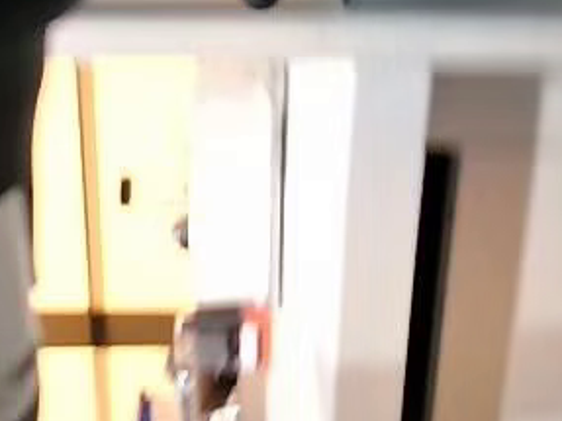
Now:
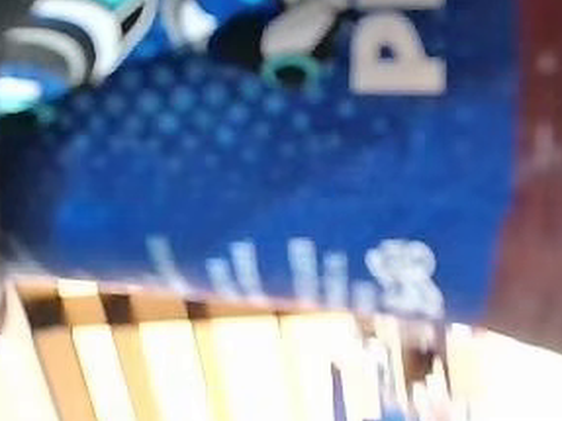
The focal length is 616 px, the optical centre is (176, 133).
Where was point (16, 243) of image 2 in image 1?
on the gripper
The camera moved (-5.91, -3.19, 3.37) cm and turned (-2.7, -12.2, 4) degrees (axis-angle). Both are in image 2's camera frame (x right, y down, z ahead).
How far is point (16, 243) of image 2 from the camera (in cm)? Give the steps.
In image 1: it moves with the camera, so can't triangulate
Depth by eye ≈ 8.8 cm
